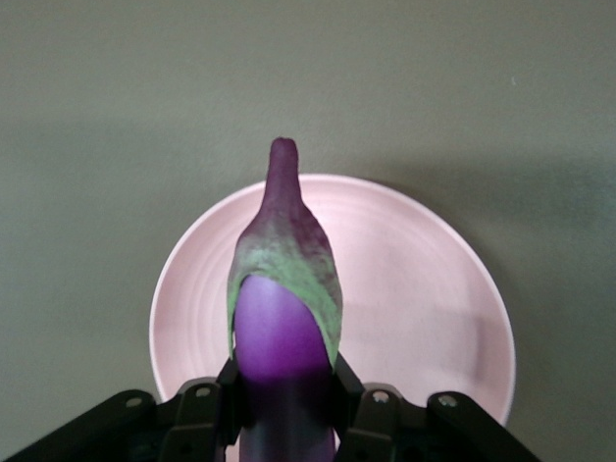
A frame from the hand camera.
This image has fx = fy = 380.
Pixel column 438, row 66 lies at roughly 20 cm from the camera.
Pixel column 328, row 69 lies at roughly 21 cm from the camera.
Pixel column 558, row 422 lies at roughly 21 cm from the camera.
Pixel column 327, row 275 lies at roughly 11 cm from the camera.
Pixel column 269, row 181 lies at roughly 12 cm from the camera.
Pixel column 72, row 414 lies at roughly 28 cm from the camera.
